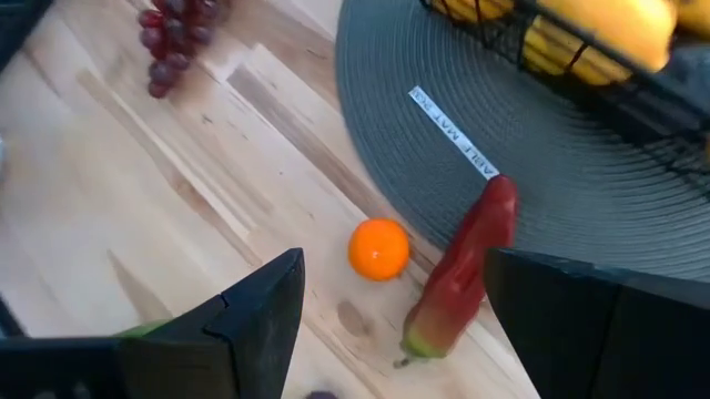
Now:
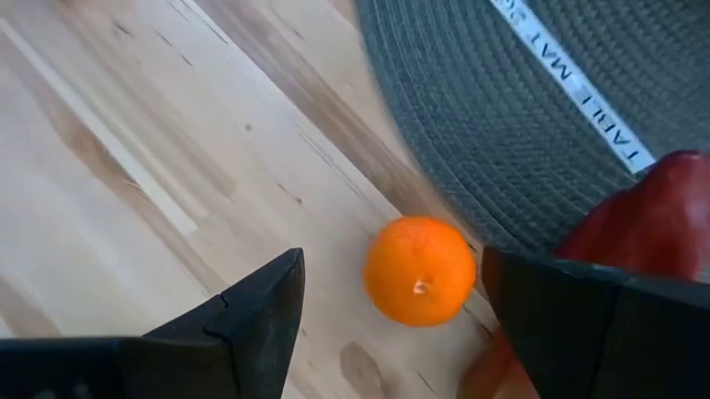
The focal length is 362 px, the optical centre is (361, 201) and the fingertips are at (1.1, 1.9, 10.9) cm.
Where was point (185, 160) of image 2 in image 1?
[244, 194]
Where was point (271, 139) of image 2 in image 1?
[294, 179]
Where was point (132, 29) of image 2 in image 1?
[213, 120]
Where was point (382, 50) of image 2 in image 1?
[355, 126]
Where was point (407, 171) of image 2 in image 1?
[372, 193]
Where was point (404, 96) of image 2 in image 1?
[369, 152]
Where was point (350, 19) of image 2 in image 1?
[337, 110]
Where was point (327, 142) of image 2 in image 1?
[326, 180]
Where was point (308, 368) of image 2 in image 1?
[320, 320]
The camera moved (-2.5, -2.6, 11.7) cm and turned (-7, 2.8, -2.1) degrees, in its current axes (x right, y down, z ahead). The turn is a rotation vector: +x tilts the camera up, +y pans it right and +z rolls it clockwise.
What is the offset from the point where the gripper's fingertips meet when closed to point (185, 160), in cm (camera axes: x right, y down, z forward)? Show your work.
In image 1: (244, 194)
Lens distortion: small
Without the rotation = (244, 194) rotated by (7, -2.8, 2.1) degrees = (224, 144)
Shift in x = 224 - 185 = 39 px
Pixels from centre = 224 - 361 = -137 px
Depth = (focal length * move right - pixels from centre * move ahead) / shift = (362 * (-2.5) - (-137) * 11.7) / 39 = (-905 - (-1602.9)) / 39 = 697.9 / 39 = 17.9 cm
Right of the camera = (x - centre x) * depth / focal length = (185 - 361) * 17.9 / 362 = -8.7 cm
Down from the camera = (y - centre y) * depth / focal length = (160 - 201) * 17.9 / 362 = -2.0 cm
Offset = (right, down, depth) - fingertips = (-8.7, -2.0, 17.9) - (1.1, 1.9, 10.9) = (-9.8, -3.9, 7.0) cm
Between the fingers? no
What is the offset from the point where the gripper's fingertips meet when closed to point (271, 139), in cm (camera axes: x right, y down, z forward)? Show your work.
In image 1: (294, 179)
Lens distortion: small
Without the rotation = (294, 179) rotated by (7, -2.8, 2.1) degrees = (276, 131)
Shift in y = 131 - 139 = -8 px, too small to triangulate
Depth: about 17.3 cm
Right of the camera = (x - centre x) * depth / focal length = (271 - 361) * 17.3 / 362 = -4.3 cm
Down from the camera = (y - centre y) * depth / focal length = (139 - 201) * 17.3 / 362 = -3.0 cm
Offset = (right, down, depth) - fingertips = (-4.3, -3.0, 17.3) - (1.1, 1.9, 10.9) = (-5.4, -4.9, 6.4) cm
Between the fingers? no
